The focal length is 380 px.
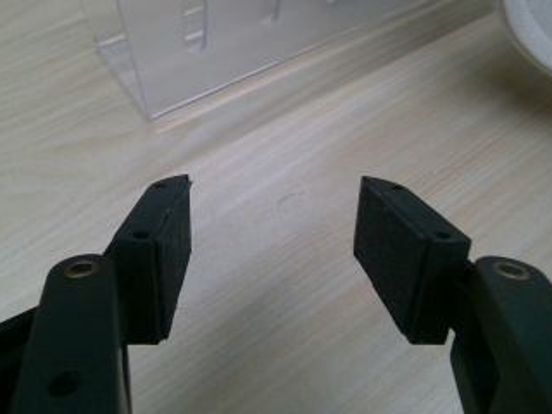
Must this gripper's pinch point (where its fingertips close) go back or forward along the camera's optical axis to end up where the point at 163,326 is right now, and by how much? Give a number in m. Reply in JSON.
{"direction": "back", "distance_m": 0.034}

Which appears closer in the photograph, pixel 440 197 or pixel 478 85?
pixel 440 197

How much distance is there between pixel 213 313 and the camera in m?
0.136

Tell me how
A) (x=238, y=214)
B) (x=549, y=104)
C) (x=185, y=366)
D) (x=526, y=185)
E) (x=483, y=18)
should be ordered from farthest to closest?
(x=483, y=18)
(x=549, y=104)
(x=526, y=185)
(x=238, y=214)
(x=185, y=366)

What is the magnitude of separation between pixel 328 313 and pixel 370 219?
0.057m

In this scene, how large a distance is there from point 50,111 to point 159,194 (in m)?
0.124

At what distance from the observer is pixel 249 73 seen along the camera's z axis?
19.7 cm

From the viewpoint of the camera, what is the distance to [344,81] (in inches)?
8.03

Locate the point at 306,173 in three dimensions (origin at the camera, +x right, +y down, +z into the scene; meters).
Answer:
(0.013, -0.015, 0.171)

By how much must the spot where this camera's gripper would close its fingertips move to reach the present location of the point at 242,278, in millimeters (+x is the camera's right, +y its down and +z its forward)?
(-15, 25, 32)

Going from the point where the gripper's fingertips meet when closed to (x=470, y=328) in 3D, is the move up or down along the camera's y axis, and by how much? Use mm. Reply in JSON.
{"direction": "down", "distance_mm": 21}

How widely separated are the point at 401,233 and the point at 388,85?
0.479ft

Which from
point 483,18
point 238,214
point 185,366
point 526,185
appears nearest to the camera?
point 185,366

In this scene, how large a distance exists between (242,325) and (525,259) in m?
0.119

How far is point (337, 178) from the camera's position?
17.2 centimetres

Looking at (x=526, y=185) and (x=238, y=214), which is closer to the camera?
(x=238, y=214)

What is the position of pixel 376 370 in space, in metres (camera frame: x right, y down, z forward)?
(0.035, 0.057, 0.132)

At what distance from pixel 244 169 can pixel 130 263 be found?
0.101m

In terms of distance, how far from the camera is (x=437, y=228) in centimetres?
7.9

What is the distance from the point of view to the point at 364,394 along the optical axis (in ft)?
0.420

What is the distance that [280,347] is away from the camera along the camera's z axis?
13.3 cm

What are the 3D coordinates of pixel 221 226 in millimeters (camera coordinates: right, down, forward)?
(-23, 8, 154)

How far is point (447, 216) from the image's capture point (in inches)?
6.60

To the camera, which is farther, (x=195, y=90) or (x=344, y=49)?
(x=344, y=49)

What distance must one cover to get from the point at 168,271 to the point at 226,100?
130 millimetres

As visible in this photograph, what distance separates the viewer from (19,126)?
16.9cm

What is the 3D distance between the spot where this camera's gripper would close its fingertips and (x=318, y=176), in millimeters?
64
